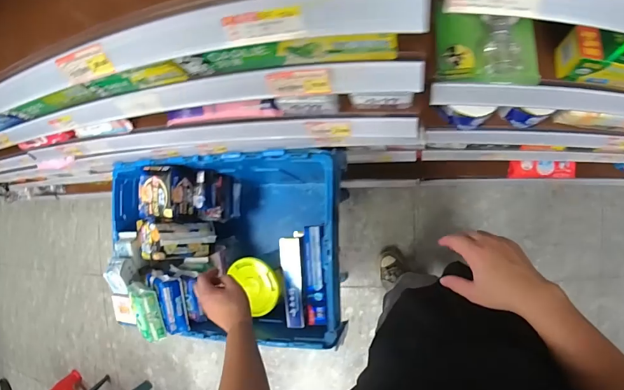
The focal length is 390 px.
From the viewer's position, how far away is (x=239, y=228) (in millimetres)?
1164

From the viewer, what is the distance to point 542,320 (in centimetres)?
37.9

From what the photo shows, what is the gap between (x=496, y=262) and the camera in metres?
0.421

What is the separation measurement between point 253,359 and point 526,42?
62.2 cm

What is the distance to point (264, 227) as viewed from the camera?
3.741 ft

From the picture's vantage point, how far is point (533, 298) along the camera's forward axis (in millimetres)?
390

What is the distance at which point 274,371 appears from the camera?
5.585 feet

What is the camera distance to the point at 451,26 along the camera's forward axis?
43.5cm

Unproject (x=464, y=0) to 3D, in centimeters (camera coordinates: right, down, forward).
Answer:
(9.5, -13.3, 22.4)

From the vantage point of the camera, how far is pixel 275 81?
428 millimetres

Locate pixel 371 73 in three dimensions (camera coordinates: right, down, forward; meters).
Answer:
(0.059, -0.129, 0.400)

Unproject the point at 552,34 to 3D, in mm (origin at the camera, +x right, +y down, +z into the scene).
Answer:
(305, -222, 415)

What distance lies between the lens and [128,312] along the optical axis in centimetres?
87.2

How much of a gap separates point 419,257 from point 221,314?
108.7 centimetres

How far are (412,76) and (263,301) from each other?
0.666m
